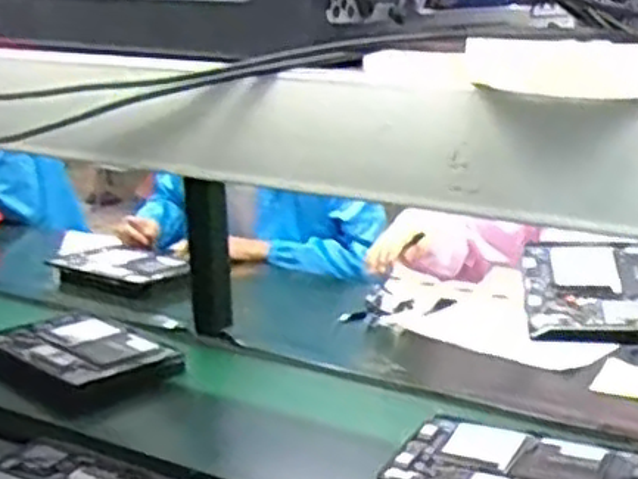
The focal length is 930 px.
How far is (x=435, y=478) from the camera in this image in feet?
3.038

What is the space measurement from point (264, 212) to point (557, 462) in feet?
3.252

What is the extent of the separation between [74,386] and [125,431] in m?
0.090

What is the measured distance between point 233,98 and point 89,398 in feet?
3.038

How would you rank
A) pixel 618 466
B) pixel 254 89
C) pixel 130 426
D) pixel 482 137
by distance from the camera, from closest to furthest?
pixel 482 137, pixel 254 89, pixel 618 466, pixel 130 426

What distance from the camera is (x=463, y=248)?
1.516 meters

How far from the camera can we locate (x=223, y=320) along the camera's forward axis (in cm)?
139.8

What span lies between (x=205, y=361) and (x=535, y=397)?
0.475m

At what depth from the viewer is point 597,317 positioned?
1040 mm

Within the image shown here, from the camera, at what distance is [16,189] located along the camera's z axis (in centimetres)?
210.6

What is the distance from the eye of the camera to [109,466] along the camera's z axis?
0.959 metres

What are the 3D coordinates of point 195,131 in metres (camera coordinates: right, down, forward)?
(-0.055, -0.048, 0.421)

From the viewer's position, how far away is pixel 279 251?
177.8 cm

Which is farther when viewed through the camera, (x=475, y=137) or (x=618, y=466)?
(x=618, y=466)

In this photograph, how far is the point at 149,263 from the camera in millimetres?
1752

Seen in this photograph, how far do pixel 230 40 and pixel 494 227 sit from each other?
1116mm

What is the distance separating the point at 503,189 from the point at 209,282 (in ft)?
3.419

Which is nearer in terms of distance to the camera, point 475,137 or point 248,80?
point 475,137

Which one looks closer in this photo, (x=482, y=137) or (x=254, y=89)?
(x=482, y=137)

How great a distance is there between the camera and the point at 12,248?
2.371 meters

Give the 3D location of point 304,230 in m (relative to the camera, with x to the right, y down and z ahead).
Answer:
(-0.029, -0.018, 1.879)

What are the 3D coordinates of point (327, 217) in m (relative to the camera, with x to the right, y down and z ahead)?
(0.017, -0.042, 1.757)

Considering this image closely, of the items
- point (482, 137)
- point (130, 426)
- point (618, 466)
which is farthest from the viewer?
point (130, 426)
